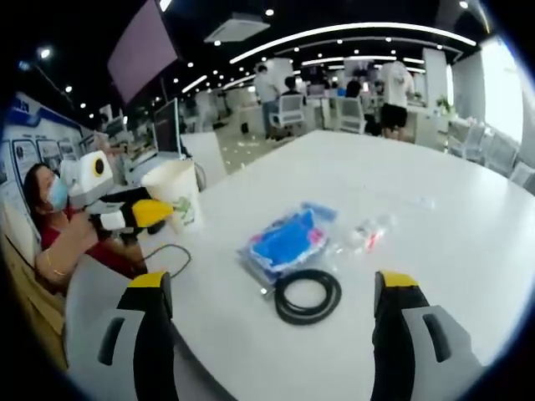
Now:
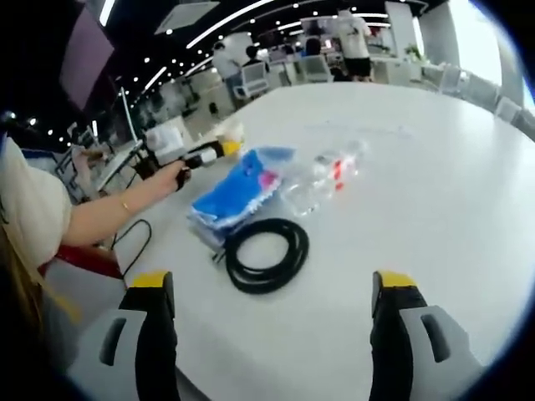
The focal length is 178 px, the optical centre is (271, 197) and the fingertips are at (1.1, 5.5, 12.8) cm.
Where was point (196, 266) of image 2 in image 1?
[245, 297]
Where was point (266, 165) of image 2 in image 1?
[315, 224]
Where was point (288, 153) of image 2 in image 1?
[333, 215]
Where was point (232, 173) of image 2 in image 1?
[288, 225]
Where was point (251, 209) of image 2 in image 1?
[301, 260]
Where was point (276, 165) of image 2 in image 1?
[322, 224]
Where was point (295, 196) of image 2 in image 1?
[337, 256]
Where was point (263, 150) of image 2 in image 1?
[313, 209]
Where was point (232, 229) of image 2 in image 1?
[282, 273]
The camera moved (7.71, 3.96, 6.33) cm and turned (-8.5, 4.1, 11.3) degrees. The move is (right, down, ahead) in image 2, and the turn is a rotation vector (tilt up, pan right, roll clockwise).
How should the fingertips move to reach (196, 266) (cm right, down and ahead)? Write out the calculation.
Same point in image 1: (245, 297)
Lens distortion: too large to triangulate
Depth ≈ 23.7 cm
Right of the camera ≈ -11.2 cm
Down from the camera ≈ 10.6 cm
From the fingertips = (right, down, depth) − fingertips = (-11.2, 10.6, 23.7) − (1.1, 5.5, 12.8) = (-12.3, 5.1, 10.9) cm
Between the fingers? no
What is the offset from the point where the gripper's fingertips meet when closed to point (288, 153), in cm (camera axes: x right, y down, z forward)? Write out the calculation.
Same point in image 1: (333, 215)
Lens distortion: too large to triangulate
Depth ≈ 31.4 cm
Right of the camera ≈ 3.2 cm
Down from the camera ≈ -8.0 cm
From the fingertips = (right, down, depth) − fingertips = (3.2, -8.0, 31.4) − (1.1, 5.5, 12.8) = (2.1, -13.5, 18.6) cm
Between the fingers? no
